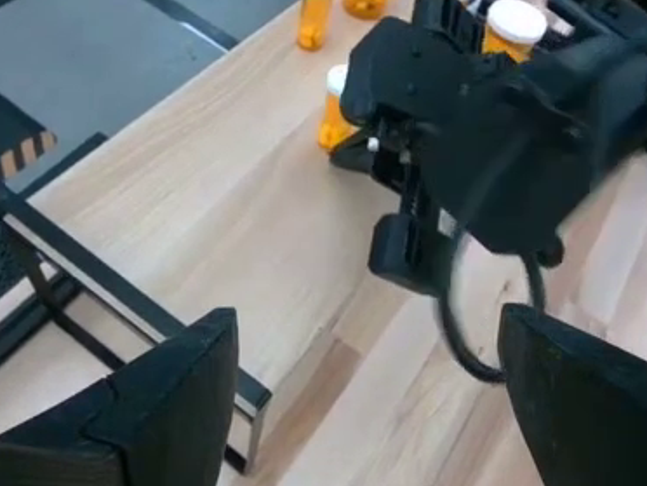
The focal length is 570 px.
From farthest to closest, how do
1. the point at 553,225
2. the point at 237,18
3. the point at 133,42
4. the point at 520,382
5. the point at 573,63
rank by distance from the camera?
the point at 237,18, the point at 133,42, the point at 553,225, the point at 573,63, the point at 520,382

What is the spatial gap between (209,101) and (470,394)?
0.325 m

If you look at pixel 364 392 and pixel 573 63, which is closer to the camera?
pixel 573 63

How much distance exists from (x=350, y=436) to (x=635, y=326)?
1.025 ft

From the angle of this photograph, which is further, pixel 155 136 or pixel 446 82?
pixel 155 136

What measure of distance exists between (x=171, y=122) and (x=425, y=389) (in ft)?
0.985

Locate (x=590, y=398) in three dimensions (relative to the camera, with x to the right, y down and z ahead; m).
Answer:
(0.036, 0.021, 0.077)

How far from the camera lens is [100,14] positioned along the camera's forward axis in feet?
6.036

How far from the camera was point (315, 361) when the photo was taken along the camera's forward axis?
481 mm

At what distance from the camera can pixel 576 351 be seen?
0.083 metres

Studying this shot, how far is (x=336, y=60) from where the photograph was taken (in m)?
0.465

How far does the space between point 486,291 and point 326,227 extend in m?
0.240

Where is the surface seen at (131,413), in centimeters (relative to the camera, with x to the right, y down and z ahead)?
(-2.2, 2.0, 6.4)

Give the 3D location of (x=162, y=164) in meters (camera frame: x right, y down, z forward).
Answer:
(-0.109, -0.053, 0.379)

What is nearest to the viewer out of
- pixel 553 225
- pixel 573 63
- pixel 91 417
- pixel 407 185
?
pixel 91 417

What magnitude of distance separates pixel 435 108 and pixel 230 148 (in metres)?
0.173

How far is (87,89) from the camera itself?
1664mm

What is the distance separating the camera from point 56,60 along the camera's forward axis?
1.706 metres

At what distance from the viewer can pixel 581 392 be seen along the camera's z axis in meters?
0.079

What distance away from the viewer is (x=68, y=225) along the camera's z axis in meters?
0.342

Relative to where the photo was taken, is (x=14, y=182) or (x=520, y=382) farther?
(x=14, y=182)

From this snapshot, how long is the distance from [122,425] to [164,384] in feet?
0.035

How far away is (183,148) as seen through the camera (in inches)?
15.33
